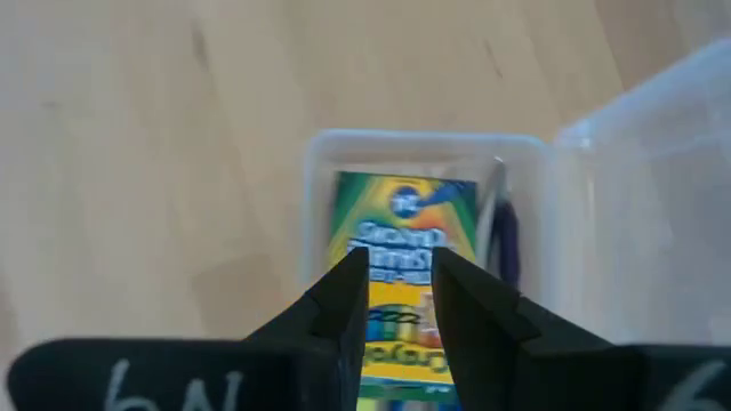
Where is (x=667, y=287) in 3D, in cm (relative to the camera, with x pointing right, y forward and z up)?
(18.8, 22.5, -5.0)

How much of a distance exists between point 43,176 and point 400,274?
207mm

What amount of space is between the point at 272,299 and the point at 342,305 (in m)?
0.15

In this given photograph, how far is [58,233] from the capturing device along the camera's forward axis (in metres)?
0.21

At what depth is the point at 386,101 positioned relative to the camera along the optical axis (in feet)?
0.72

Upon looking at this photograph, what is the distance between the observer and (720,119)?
23.2cm

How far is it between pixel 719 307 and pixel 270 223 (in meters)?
0.28

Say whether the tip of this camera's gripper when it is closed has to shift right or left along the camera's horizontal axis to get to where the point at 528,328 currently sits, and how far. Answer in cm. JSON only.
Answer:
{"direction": "right", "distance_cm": 1.7}

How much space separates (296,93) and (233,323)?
0.14 m

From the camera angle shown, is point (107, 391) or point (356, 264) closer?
point (107, 391)

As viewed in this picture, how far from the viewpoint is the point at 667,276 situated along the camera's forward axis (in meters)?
0.23

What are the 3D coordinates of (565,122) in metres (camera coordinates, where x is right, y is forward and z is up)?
(0.125, 0.226, 0.051)

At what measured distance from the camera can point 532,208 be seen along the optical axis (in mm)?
222

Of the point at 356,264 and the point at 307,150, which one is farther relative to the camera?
the point at 307,150

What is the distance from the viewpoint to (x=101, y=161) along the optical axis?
0.686 feet

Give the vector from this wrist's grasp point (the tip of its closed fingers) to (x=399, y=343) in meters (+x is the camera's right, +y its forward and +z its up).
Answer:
(0.007, 0.071, -0.049)

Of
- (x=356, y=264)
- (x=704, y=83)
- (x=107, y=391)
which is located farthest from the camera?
(x=704, y=83)

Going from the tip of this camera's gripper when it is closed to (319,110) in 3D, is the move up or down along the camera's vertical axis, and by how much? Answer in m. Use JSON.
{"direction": "up", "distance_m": 0.075}

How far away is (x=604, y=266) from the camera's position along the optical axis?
0.22 meters

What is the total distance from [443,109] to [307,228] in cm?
10.8

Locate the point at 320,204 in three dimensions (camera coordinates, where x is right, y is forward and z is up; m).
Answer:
(-0.025, 0.215, 0.000)

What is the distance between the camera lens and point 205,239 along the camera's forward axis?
21.0 cm

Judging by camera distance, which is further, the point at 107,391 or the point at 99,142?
the point at 99,142

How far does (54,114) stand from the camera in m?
0.21

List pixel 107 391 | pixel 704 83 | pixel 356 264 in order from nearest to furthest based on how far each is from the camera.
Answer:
pixel 107 391, pixel 356 264, pixel 704 83

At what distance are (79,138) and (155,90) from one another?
5.1 centimetres

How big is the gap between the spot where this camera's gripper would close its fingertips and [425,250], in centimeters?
7.7
